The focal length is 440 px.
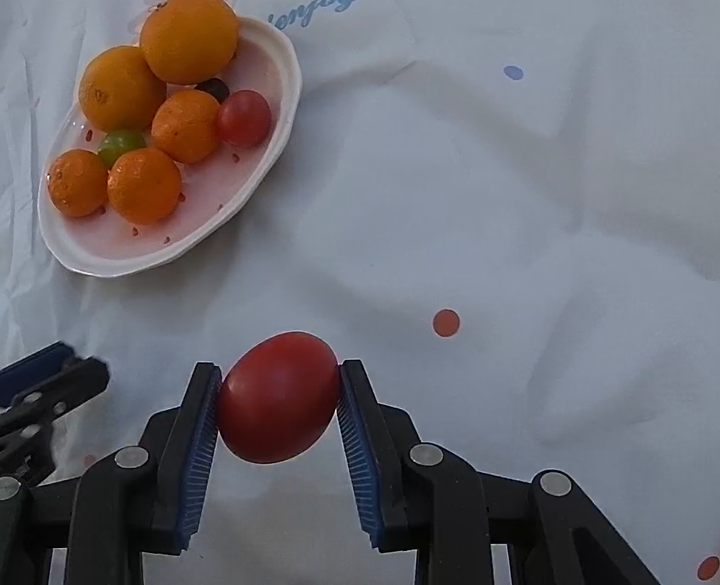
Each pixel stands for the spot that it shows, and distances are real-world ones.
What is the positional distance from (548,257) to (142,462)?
16.3 centimetres

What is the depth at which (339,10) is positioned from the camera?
9.07 inches

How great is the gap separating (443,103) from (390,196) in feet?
0.185

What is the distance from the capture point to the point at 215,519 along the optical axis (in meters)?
0.170

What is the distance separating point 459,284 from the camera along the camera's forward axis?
17.5 centimetres

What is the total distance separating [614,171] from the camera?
0.558 feet

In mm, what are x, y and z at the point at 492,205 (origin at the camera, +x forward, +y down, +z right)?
(183, -37, 59)

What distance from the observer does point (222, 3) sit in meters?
0.213

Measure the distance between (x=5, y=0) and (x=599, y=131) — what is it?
25.11 inches

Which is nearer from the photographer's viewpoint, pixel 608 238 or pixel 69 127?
pixel 608 238

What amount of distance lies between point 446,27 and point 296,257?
0.504 ft

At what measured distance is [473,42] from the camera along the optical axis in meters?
0.202

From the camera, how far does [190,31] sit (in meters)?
0.202

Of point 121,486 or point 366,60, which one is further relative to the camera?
point 366,60

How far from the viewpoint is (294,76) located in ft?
0.681

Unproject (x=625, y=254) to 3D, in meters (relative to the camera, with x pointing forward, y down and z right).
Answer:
(0.163, -0.014, 0.116)

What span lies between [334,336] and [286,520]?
0.267ft

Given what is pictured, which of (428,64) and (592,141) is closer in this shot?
(592,141)

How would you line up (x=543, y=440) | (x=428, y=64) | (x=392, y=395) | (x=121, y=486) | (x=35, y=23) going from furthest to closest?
(x=35, y=23), (x=428, y=64), (x=392, y=395), (x=543, y=440), (x=121, y=486)

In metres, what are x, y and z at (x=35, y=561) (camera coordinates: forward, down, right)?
(0.050, 0.050, -0.054)

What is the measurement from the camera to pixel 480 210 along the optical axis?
18.4 centimetres

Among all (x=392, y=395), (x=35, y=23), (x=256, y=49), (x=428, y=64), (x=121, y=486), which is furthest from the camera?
(x=35, y=23)

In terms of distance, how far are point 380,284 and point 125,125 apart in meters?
0.195
